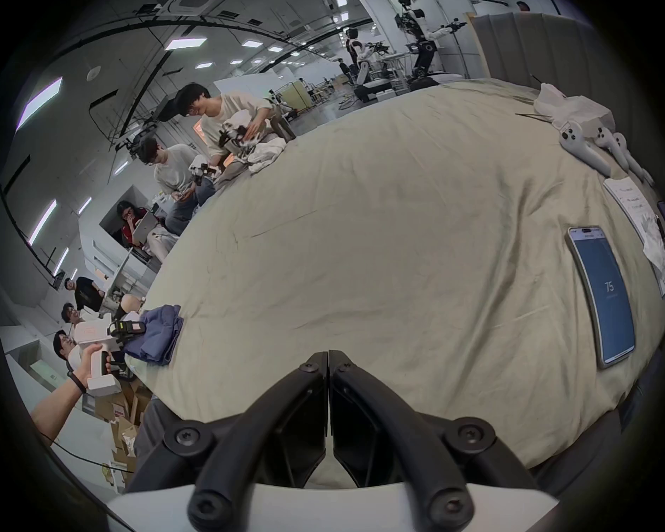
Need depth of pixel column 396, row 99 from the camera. ~63.2 centimetres
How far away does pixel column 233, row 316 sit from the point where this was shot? ~28.8 centimetres
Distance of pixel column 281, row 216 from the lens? ~39.5 centimetres
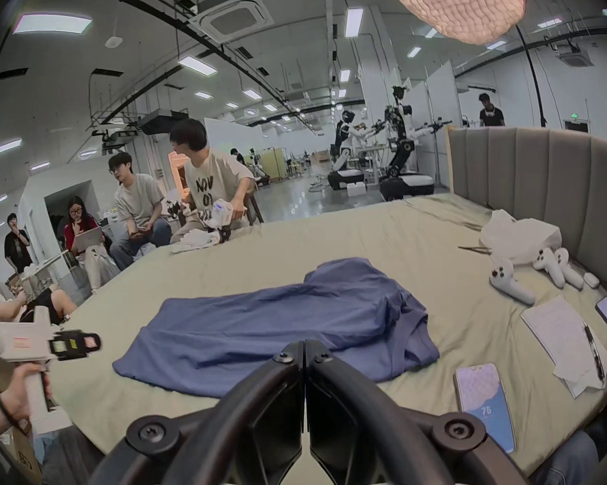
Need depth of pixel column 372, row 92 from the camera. ~475.4 centimetres
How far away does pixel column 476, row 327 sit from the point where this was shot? ~28.7 centimetres
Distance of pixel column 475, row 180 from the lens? ~75.5 centimetres
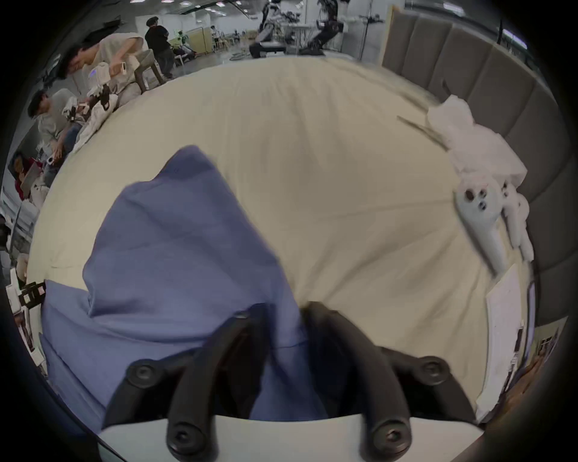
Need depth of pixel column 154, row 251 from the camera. ~10.3 centimetres
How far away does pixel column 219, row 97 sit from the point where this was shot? ~19.5 centimetres
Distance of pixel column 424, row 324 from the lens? ~8.3 centimetres
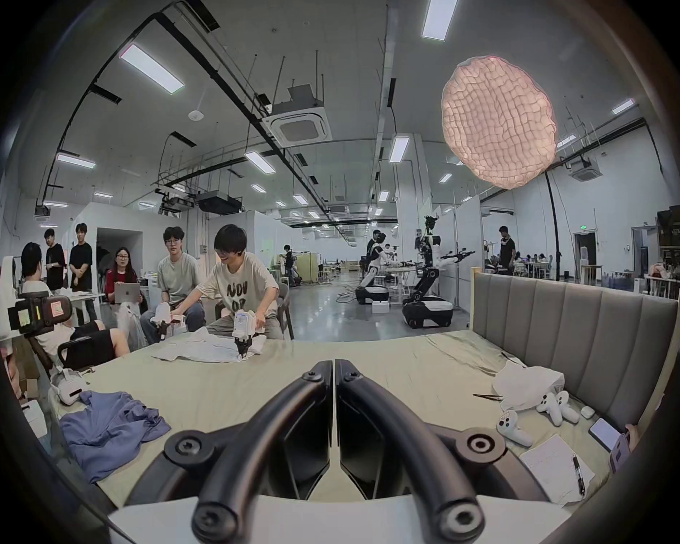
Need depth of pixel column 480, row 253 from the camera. ~234.8 centimetres
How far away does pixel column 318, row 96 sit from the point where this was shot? ~389.2 centimetres
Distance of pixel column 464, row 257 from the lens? ~238.2 centimetres
